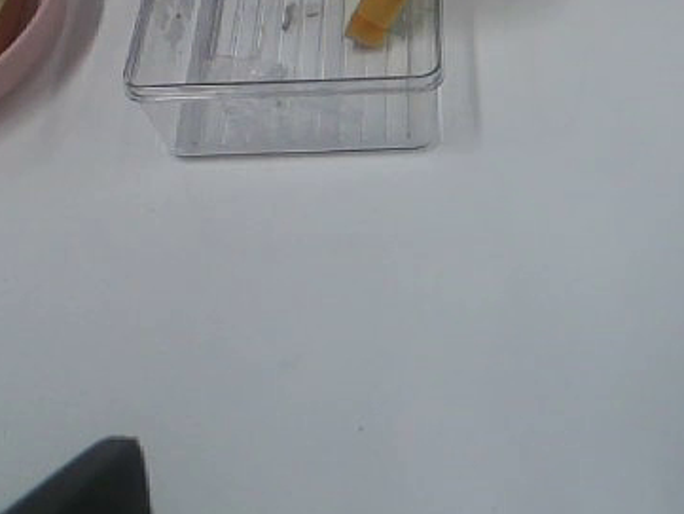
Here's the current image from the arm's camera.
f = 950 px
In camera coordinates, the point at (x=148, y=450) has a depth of 0.363 metres.
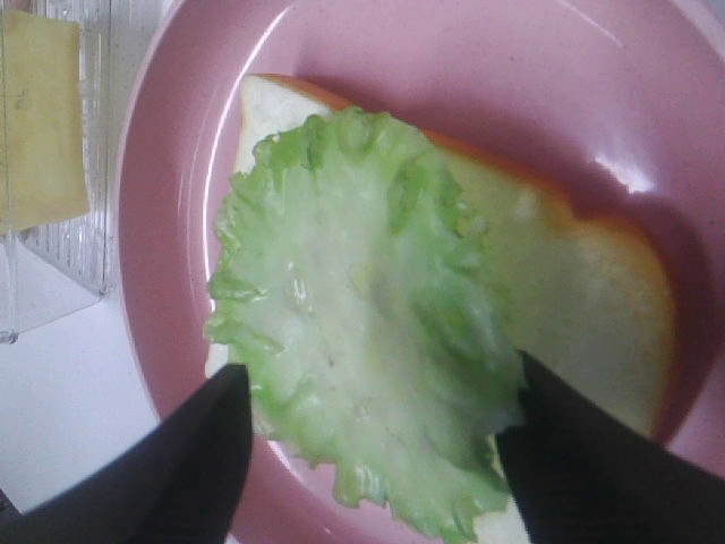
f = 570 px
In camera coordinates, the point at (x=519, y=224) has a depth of 0.120 metres.
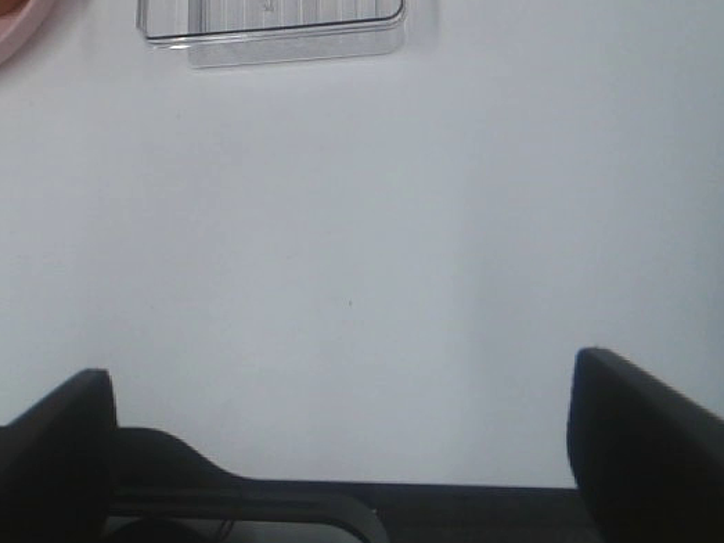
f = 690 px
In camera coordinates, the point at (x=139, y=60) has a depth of 0.384 metres.
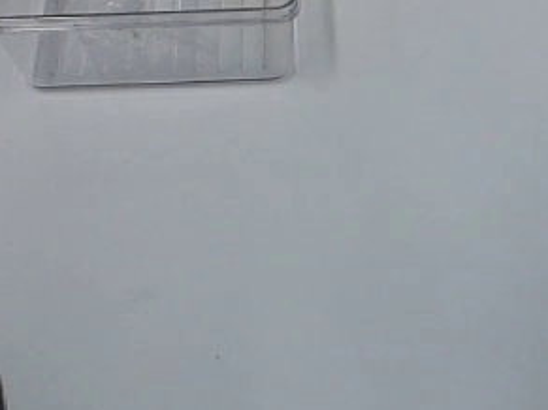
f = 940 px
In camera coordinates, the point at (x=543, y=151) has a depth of 0.401 metres.
